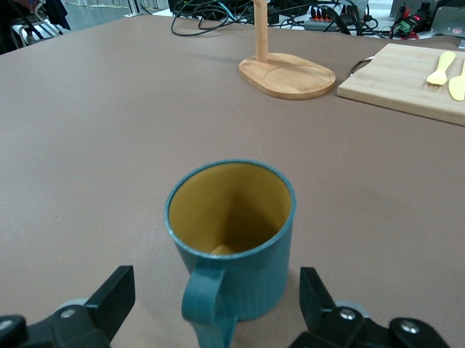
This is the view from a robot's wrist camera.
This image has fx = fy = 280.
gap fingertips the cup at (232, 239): 101 millimeters.
